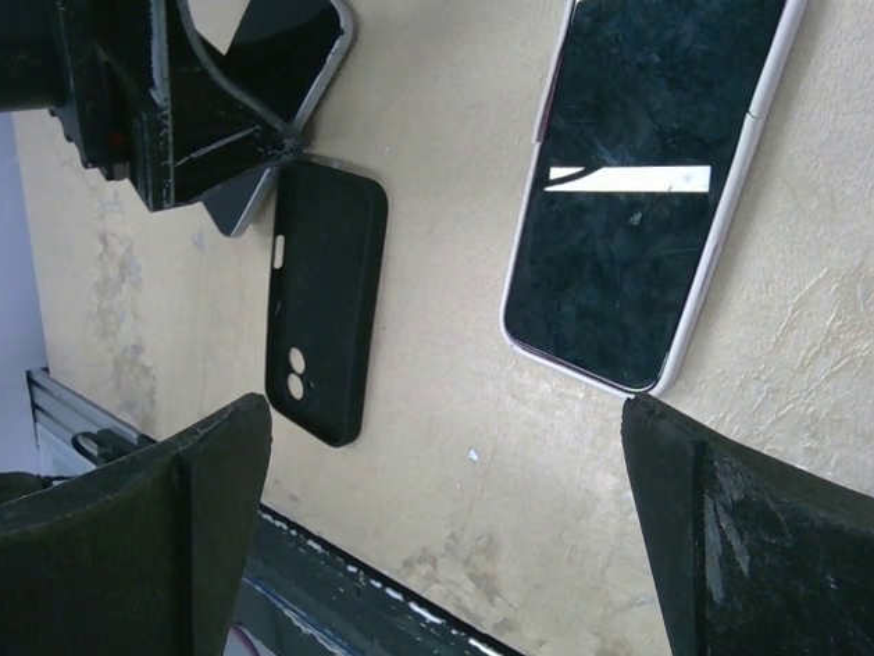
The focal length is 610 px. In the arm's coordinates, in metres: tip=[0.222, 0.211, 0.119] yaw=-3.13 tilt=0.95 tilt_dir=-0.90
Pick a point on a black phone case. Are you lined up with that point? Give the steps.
Black phone case: at (332, 202)
Spot straight below the gripper: (619, 344)
Offset right in the picture ≈ -0.162 m
Offset up in the picture ≈ 0.054 m
Picture right, in the arm's axes = (cos(yaw), sin(yaw)) = (cos(-3.13), sin(-3.13)) = (-1.000, -0.012)
Picture up, in the arm's axes = (-sin(yaw), cos(yaw)) = (0.012, -1.000)
Move = offset right × picture right + offset up × picture up = -0.162 × (-1.000, -0.012) + 0.054 × (0.012, -1.000) = (0.163, -0.052) m
Target = tip + move = (0.222, 0.211) + (0.163, -0.052) = (0.385, 0.159) m
Distance to move = √(0.163² + (-0.052)²) = 0.171 m
Lined up (within 0.02 m)? 0.171 ≥ 0.02, so no
